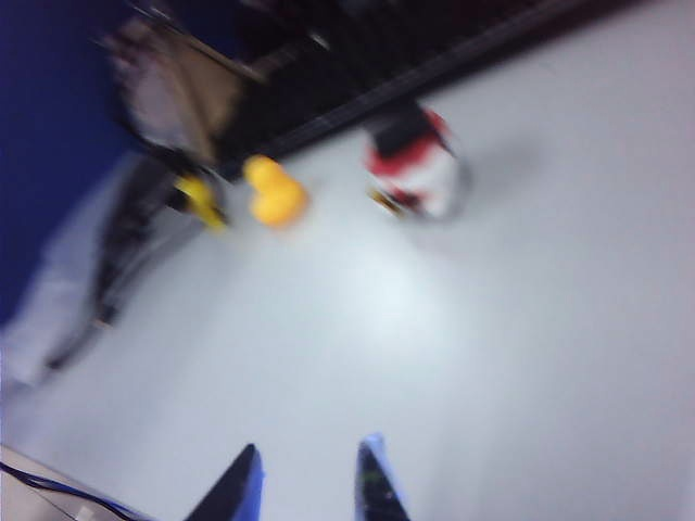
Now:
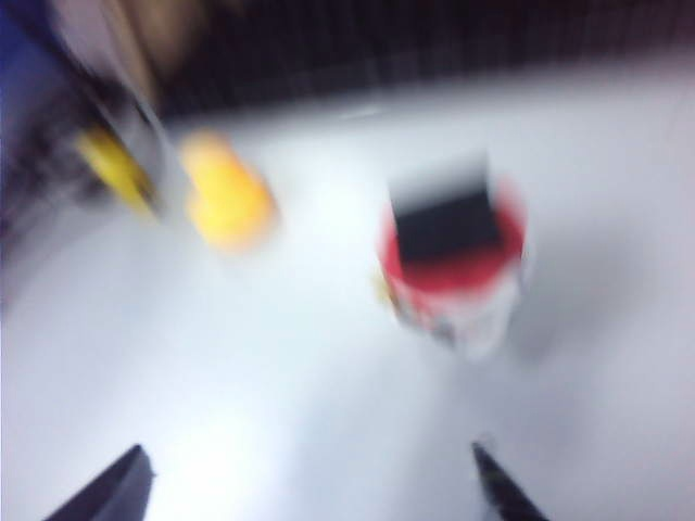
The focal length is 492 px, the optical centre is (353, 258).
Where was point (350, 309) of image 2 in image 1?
[362, 235]
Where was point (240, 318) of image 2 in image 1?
[293, 263]
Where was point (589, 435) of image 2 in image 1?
[498, 239]
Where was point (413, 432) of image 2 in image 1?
[402, 273]
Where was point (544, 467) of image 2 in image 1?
[475, 260]
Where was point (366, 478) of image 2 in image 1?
[375, 302]
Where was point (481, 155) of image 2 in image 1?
hidden
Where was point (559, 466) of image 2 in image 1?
[483, 256]
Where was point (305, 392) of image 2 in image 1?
[336, 280]
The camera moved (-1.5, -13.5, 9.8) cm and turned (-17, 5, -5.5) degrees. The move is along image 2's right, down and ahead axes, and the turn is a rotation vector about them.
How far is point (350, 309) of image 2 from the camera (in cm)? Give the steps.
Same point in image 1: (362, 235)
Lens distortion: small
With the camera's turn undone = (362, 235) rotated by (17, -5, 5.5) degrees = (328, 81)
Parallax in y = 81 - 309 = -228 px
Pixels from centre = 81 - 258 = -177 px
Depth = (focal length * move down - pixels from centre * move ahead) / parallax = (492 * (-13.5) - (-177) * 9.8) / (-228) = (-6642 - (-1734.6)) / (-228) = -4907.4 / (-228) = 21.5 cm
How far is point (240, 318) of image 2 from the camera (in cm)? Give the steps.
Same point in image 1: (293, 263)
Lens distortion: small
With the camera's turn undone = (293, 263) rotated by (17, -5, 5.5) degrees = (252, 104)
Parallax in y = 104 - 318 = -214 px
Pixels from centre = 104 - 258 = -154 px
Depth = (focal length * move down - pixels from centre * move ahead) / parallax = (492 * (-13.5) - (-154) * 9.8) / (-214) = (-6642 - (-1509.2)) / (-214) = -5132.8 / (-214) = 24.0 cm
